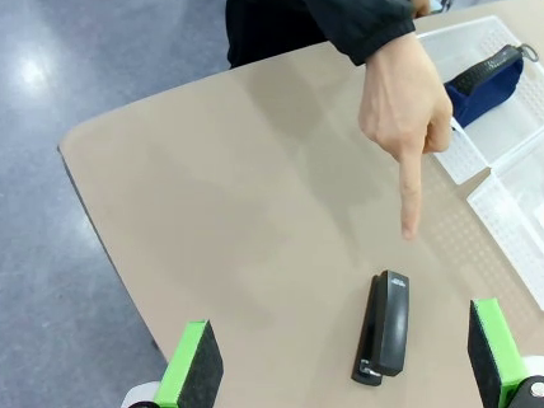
**Question:** So how long's the black desk stapler?
[A] 121 millimetres [B] 183 millimetres
**Answer:** A

**Question:** Depth to the black desk stapler, please.
[A] 288 millimetres [B] 422 millimetres [C] 197 millimetres [D] 134 millimetres
**Answer:** B

